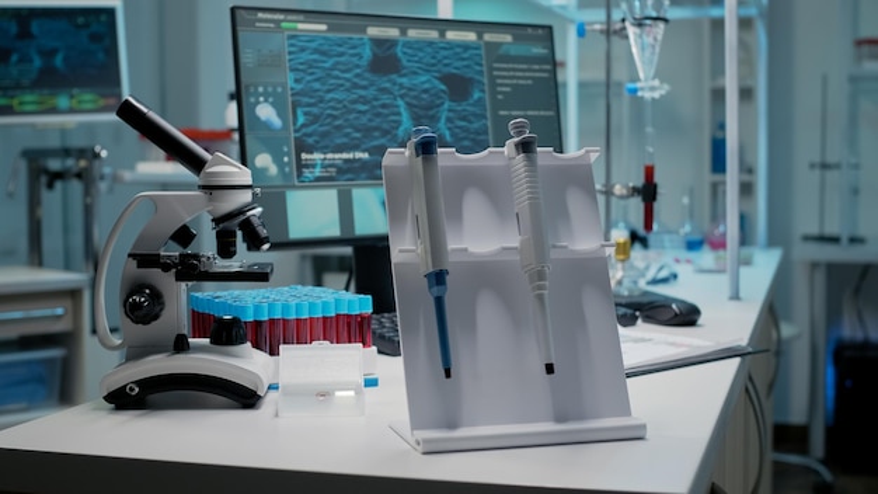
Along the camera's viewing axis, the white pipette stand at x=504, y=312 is 5.8 ft out.
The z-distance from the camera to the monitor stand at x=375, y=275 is 8.0 ft.
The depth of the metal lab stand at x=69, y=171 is 15.9 ft.
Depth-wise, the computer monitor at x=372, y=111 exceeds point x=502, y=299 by 1.9 ft.
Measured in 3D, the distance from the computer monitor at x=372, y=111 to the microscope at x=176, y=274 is 1.8 ft.
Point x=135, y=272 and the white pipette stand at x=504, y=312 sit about 1.5 ft from each other.
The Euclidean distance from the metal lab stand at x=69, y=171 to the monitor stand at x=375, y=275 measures 8.7 ft.
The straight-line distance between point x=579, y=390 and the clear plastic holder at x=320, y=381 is 1.0 ft.
